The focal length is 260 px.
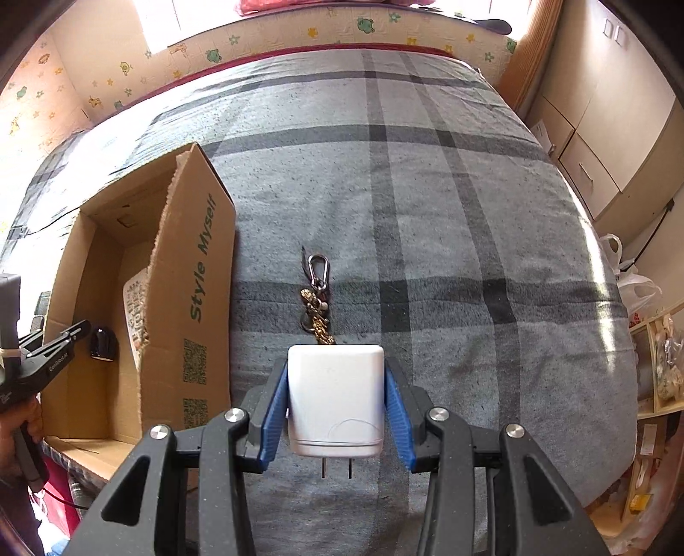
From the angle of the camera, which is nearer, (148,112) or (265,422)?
(265,422)

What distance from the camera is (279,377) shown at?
0.101m

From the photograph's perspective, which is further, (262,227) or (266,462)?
(262,227)

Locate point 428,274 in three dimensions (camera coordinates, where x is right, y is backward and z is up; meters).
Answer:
(0.091, -0.253, 0.022)

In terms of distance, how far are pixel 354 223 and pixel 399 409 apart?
238 millimetres

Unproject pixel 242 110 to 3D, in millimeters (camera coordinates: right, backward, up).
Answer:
(-204, -435, 398)

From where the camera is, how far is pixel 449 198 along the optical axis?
0.297 metres

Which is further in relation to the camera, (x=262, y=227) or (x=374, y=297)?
(x=262, y=227)

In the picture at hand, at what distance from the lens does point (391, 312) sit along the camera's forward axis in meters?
0.244

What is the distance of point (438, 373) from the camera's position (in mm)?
214

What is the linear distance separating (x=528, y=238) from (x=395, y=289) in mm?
198

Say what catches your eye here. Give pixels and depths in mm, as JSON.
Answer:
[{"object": "keychain", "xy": [317, 294], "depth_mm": 255}, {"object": "large white charger", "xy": [335, 397], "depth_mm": 101}]

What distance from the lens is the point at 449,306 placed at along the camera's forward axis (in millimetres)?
238

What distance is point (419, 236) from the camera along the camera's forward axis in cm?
27.4

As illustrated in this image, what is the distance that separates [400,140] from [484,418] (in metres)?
0.390

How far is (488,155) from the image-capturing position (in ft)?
1.099

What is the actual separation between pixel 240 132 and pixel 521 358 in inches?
21.42

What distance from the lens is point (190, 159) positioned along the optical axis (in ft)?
0.608
